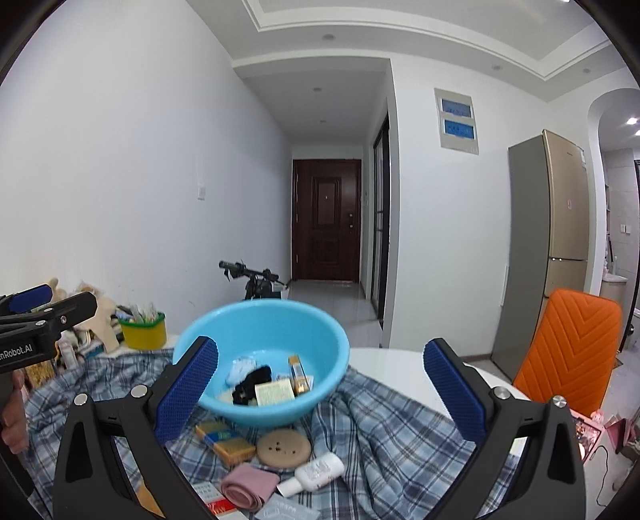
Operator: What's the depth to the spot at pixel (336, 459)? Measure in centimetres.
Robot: 25
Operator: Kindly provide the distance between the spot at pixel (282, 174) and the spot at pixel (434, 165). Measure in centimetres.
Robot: 250
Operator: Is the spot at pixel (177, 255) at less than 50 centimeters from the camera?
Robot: no
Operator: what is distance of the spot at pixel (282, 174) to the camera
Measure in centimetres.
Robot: 344
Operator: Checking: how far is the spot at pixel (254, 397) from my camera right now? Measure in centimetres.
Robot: 36
